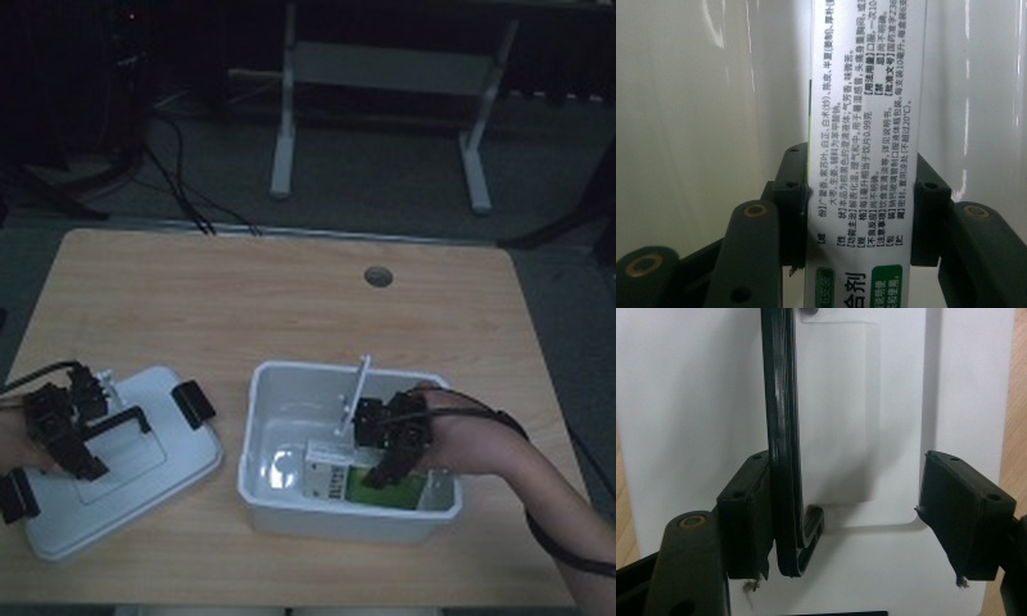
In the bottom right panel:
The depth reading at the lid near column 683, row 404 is 4.8 inches.
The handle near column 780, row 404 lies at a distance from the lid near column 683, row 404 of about 2.6 inches.
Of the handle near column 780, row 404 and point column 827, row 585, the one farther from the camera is point column 827, row 585.
